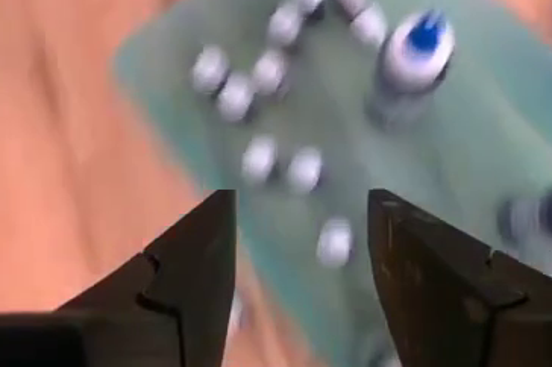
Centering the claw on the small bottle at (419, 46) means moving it 58 mm to the right and 12 mm up.
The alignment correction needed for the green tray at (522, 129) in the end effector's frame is 146 mm to the right and 50 mm down.
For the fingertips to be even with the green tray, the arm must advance 180 mm.
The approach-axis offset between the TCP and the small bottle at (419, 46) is 117 mm.
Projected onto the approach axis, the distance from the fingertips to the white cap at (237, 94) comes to 171 mm.
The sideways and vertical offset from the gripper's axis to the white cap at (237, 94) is 24 mm to the left and 26 mm down.
